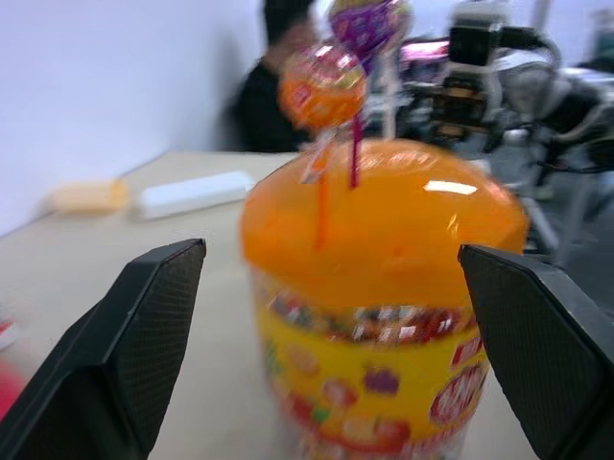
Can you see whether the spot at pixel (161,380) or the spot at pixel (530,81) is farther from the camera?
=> the spot at pixel (530,81)
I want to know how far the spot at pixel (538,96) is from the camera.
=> 38 centimetres
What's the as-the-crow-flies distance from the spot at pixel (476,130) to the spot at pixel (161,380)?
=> 39 centimetres
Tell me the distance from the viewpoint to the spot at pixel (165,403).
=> 7 centimetres
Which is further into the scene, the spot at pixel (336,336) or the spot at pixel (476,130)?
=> the spot at pixel (476,130)
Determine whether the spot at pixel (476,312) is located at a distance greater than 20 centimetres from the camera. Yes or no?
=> no
